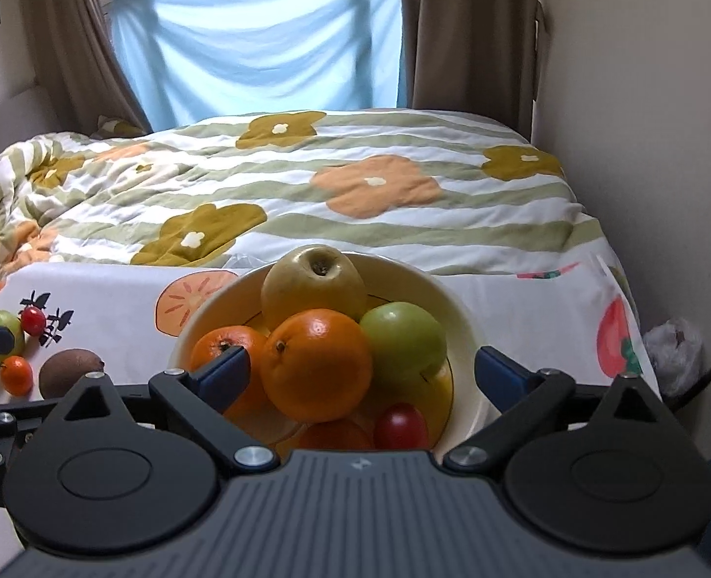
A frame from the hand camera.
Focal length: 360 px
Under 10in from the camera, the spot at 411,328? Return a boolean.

true

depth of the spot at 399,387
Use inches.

8.1

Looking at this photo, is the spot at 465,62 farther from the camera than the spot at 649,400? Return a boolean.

true

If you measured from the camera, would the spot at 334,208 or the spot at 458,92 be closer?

spot at 334,208

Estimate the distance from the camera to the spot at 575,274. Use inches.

11.0

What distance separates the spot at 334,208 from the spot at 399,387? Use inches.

22.4

